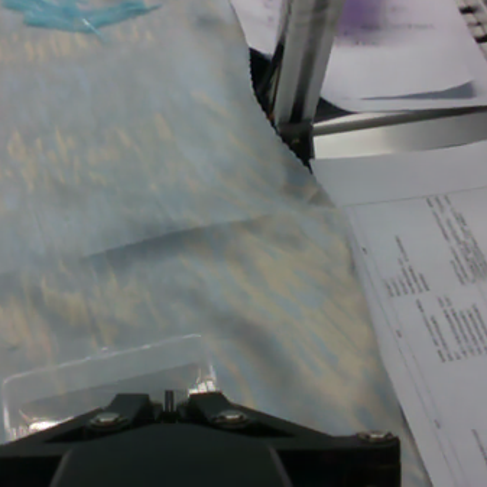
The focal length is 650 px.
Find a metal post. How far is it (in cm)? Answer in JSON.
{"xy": [298, 72], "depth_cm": 44.9}
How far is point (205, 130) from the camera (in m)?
0.532
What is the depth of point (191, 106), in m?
0.548
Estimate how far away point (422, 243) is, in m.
0.476
